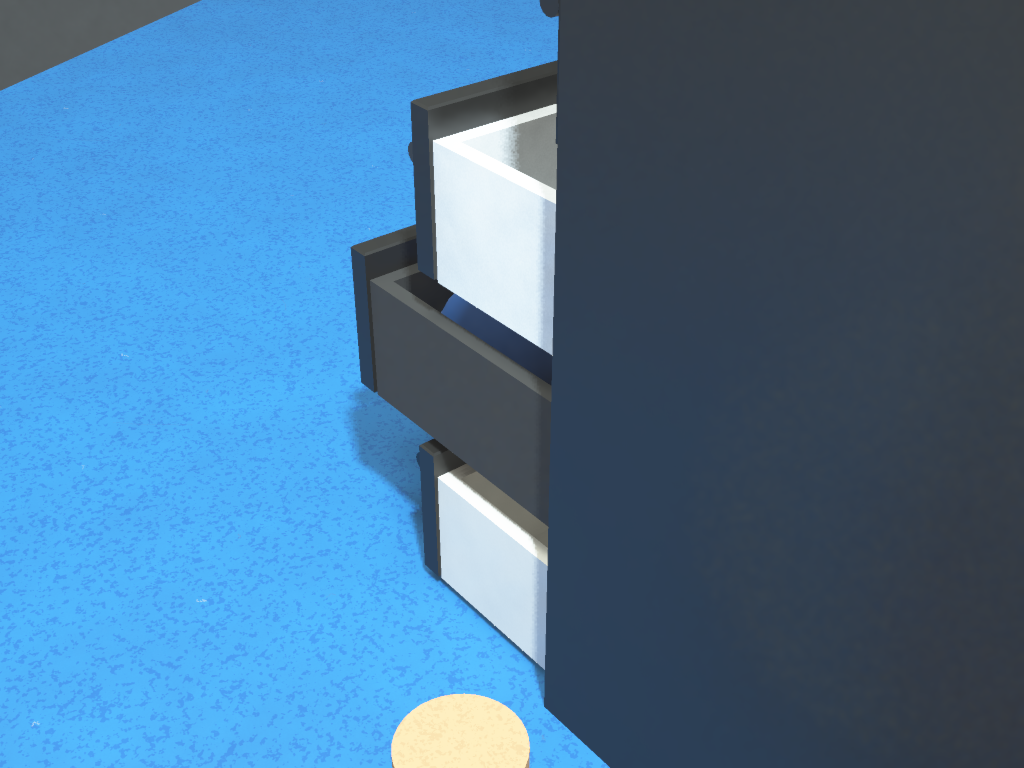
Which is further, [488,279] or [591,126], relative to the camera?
[488,279]

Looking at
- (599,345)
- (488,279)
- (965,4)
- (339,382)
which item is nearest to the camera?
(965,4)

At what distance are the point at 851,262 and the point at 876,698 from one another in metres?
0.146

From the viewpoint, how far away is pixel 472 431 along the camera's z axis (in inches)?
22.21

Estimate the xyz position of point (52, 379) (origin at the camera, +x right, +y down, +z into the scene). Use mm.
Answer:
(-300, -3, 810)

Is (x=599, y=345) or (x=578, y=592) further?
(x=578, y=592)

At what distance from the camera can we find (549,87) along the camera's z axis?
0.534m

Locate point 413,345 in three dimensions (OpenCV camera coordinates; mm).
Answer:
(-46, -18, 579)

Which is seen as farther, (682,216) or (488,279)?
(488,279)

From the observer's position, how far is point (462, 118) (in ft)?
1.675

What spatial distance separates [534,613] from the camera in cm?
57.8

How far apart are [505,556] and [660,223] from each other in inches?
9.11

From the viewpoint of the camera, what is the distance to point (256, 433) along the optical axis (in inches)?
29.92

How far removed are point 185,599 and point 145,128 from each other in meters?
0.661

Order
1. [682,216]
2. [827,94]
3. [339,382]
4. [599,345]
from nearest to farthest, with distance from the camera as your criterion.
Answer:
[827,94], [682,216], [599,345], [339,382]

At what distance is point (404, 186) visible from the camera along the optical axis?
1061 millimetres

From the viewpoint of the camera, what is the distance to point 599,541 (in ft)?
1.614

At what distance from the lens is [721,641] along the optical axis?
451 mm

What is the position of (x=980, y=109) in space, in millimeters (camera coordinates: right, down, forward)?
(111, -65, 295)

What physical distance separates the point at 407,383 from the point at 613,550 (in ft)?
0.516

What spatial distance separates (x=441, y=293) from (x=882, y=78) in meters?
0.328

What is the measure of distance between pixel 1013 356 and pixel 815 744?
0.583ft

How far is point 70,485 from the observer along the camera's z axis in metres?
0.717
